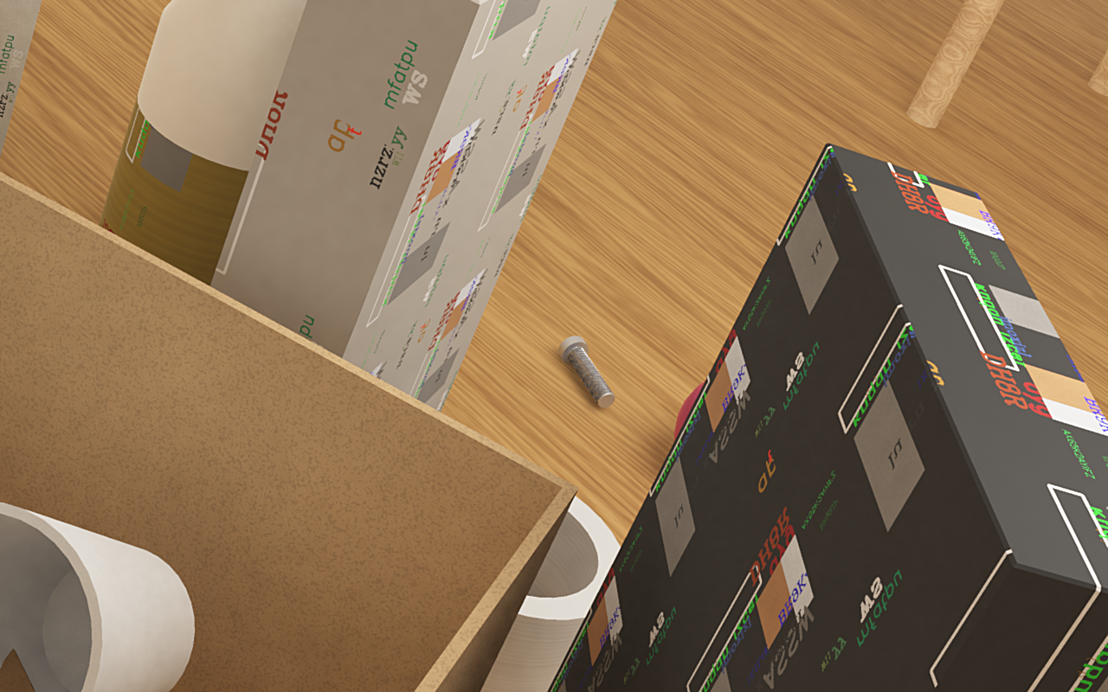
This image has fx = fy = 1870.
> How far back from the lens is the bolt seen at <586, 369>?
The depth is 98.8 cm.
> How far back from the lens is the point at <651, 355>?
The depth is 105.2 cm.
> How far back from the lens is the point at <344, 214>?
The depth is 60.9 cm.
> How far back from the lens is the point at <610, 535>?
The depth is 79.9 cm.
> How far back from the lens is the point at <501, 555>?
The depth is 60.5 cm.
